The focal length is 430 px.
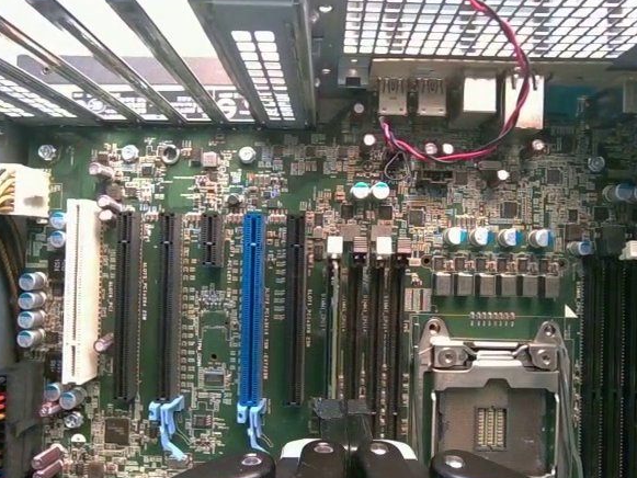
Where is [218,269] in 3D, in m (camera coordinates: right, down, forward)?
(-0.049, 0.015, 0.212)

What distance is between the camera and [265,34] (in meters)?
0.120

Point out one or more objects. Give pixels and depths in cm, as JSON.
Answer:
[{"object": "empty processor socket", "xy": [486, 406], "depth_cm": 20.4}]

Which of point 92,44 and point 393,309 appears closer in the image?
point 92,44

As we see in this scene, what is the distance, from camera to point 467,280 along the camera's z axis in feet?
0.666

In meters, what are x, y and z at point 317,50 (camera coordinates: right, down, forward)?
(0.000, -0.073, 0.169)

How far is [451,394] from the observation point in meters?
0.204

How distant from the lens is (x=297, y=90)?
0.163 meters

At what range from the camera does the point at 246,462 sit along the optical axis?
8.5 centimetres

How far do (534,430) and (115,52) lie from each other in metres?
0.236

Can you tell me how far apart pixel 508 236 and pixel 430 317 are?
53 millimetres

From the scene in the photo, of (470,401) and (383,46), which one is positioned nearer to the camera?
(383,46)

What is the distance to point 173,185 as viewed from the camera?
0.214m

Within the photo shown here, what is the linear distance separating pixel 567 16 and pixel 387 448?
0.148 m

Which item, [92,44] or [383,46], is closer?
[92,44]

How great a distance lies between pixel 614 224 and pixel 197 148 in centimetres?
20.8

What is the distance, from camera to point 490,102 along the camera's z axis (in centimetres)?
18.4

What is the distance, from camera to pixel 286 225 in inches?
8.28
